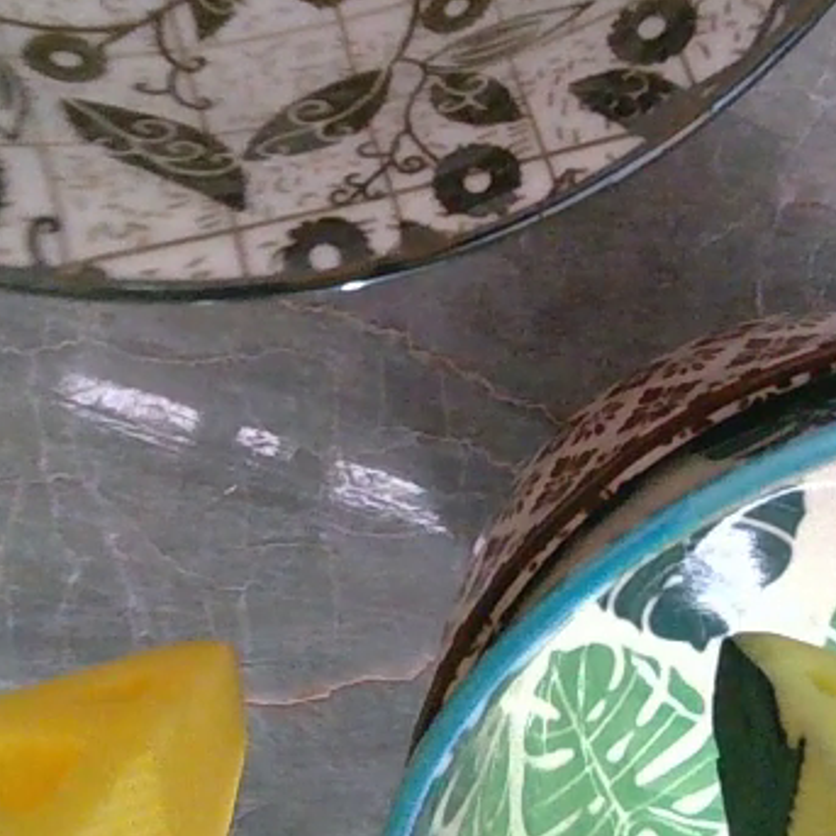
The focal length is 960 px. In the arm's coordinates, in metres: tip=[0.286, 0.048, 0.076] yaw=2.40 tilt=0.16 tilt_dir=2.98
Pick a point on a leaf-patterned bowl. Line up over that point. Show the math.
Leaf-patterned bowl: pixel (59, 18)
Where the gripper would land: (468, 686)
Offset right in the picture ≈ -0.034 m
Offset up in the picture ≈ 0.062 m
Picture right, in the arm's axes = (cos(yaw), sin(yaw)) = (cos(2.40), sin(2.40)) = (-0.737, 0.675)
Picture up, in the arm's axes = (-sin(yaw), cos(yaw)) = (-0.675, -0.737)
Move = offset right × picture right + offset up × picture up = -0.034 × (-0.737, 0.675) + 0.062 × (-0.675, -0.737) = (-0.017, -0.069) m
Goal = tip + move = (0.286, 0.048) + (-0.017, -0.069) = (0.269, -0.021) m
Distance to move = √((-0.017)² + (-0.069)²) = 0.071 m
Lined up before moving (within 0.02 m)? 0.071 ≥ 0.02, so no
